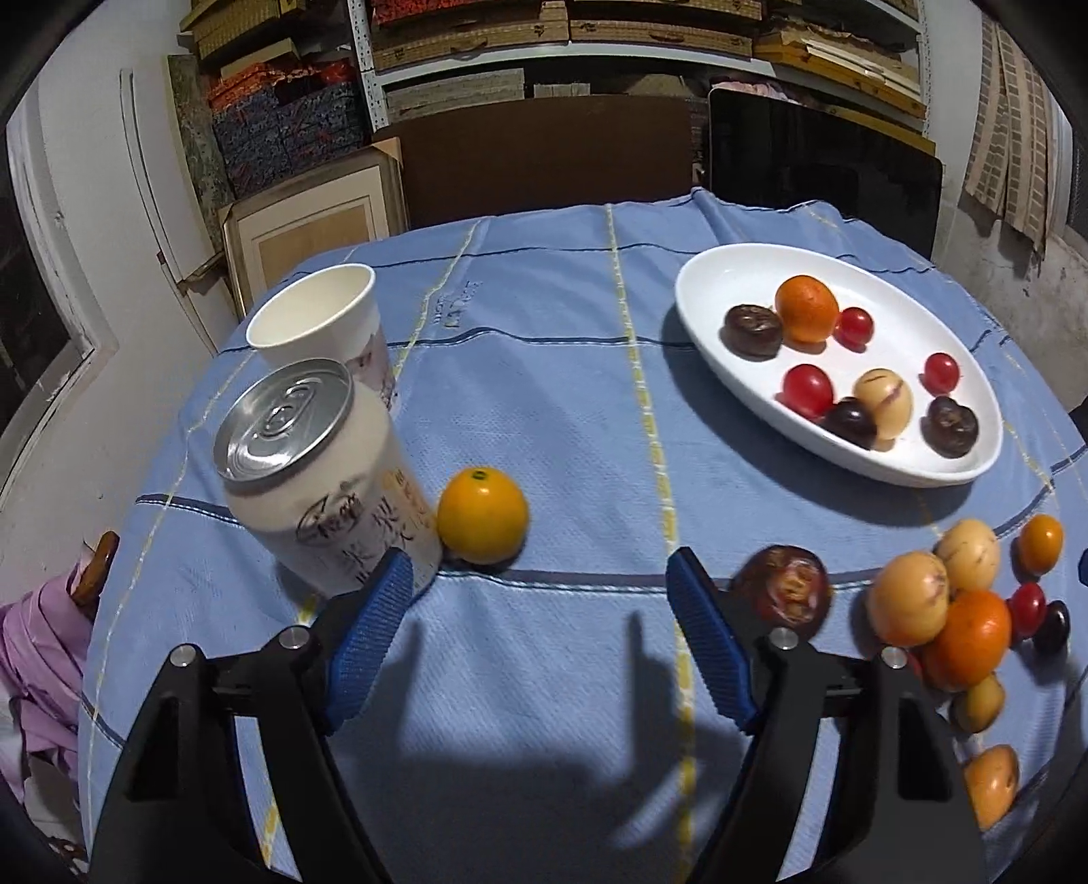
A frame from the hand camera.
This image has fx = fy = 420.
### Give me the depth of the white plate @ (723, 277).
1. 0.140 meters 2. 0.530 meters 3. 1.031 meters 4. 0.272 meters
4. 0.272 meters

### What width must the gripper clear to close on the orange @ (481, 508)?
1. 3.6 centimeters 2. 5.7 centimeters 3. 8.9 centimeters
1. 3.6 centimeters

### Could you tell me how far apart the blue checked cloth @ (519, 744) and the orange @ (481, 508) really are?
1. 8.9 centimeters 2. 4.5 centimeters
1. 8.9 centimeters

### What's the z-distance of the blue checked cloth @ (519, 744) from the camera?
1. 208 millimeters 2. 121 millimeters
2. 121 millimeters

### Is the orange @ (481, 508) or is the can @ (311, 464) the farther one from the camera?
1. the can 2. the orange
2. the orange

